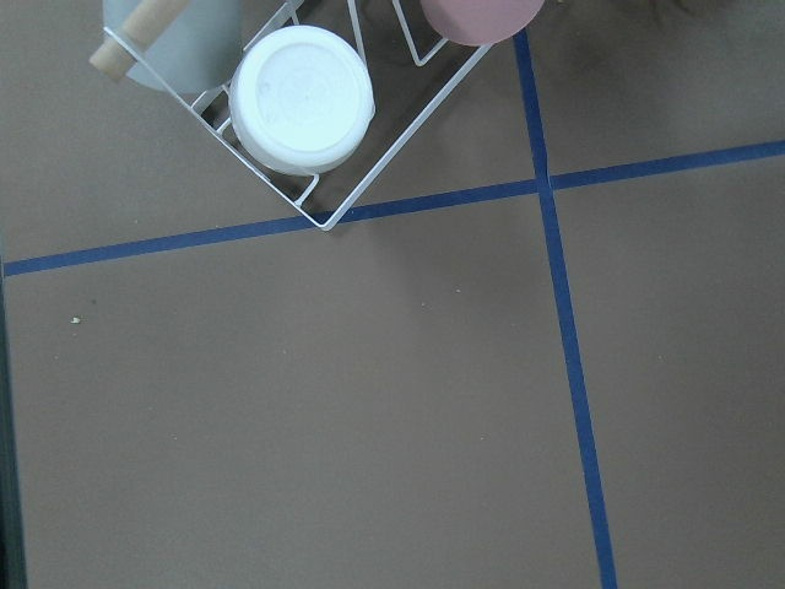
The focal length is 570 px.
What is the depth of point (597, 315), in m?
0.377
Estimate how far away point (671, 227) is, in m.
0.376
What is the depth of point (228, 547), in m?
0.390
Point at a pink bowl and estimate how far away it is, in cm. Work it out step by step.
Location: (475, 23)
Opposite edges: (429, 23), (528, 23)
Apparent span = 528 - 429 = 99 px
True span ~ 5.7 cm
Depth = focal length * true span / apparent span = 570 * 5.7 / 99 = 32.8 cm
